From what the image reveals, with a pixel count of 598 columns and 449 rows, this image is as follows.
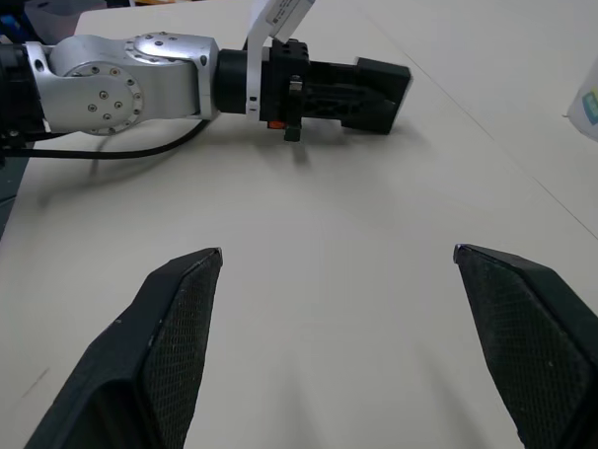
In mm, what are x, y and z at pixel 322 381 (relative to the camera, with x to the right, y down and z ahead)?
(12, 81, 200)

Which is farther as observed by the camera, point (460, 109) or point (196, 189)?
point (460, 109)

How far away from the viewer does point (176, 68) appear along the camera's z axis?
275 millimetres

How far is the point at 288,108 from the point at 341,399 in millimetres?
203

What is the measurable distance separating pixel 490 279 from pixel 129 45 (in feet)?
0.942

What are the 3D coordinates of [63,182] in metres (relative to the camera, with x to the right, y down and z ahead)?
(-0.185, -0.033, 0.304)

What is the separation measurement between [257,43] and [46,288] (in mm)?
211

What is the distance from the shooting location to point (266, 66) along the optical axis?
0.920 feet

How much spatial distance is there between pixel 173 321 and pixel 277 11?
9.61 inches

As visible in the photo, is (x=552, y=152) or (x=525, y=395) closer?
(x=525, y=395)

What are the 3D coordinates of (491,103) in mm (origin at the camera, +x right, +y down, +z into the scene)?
(196, -124, 393)

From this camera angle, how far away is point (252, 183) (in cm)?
30.2

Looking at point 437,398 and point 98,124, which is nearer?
point 437,398

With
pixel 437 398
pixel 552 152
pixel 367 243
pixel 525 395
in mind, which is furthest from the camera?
pixel 552 152

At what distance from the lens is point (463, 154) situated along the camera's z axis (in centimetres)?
33.4

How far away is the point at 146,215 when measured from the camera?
28.0cm

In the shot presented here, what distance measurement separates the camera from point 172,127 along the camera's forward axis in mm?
350

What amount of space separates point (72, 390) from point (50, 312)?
0.687ft

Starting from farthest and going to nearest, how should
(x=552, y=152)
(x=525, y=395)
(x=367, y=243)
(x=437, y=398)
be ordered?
(x=552, y=152), (x=367, y=243), (x=437, y=398), (x=525, y=395)

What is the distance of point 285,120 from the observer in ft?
1.010

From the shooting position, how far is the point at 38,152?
0.282 metres

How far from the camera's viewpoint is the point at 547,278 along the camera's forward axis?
2.91 inches

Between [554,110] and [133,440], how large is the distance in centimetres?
45.5
